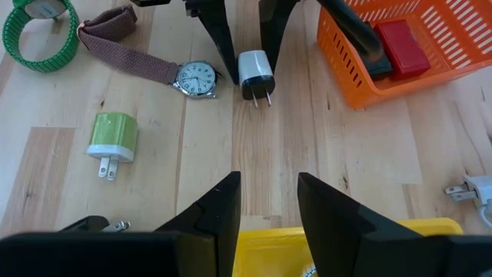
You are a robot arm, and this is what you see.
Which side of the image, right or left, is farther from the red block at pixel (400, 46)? Left.
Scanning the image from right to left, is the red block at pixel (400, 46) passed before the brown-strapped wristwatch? Yes.
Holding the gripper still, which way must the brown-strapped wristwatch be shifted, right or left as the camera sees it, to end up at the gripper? Right.
